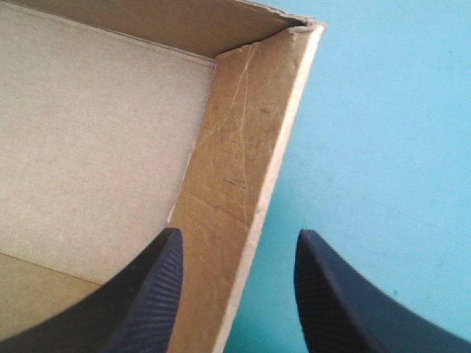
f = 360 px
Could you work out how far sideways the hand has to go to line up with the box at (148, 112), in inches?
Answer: left: 2.5 in
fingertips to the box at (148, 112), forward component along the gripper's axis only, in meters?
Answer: 0.150 m
